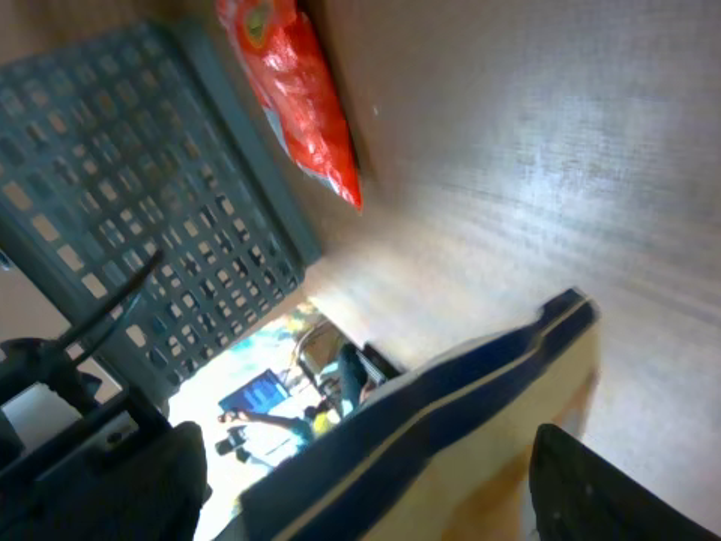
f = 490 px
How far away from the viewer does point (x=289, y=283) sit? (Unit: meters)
0.627 m, roughly.
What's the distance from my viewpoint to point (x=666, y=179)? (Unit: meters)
Around 0.144 m.
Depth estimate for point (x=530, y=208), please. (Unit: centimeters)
20.8 cm, roughly.
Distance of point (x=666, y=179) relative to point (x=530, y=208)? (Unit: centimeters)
About 6.7 cm, straight-line.
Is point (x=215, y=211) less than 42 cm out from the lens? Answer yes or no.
no
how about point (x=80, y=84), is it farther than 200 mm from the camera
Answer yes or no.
yes
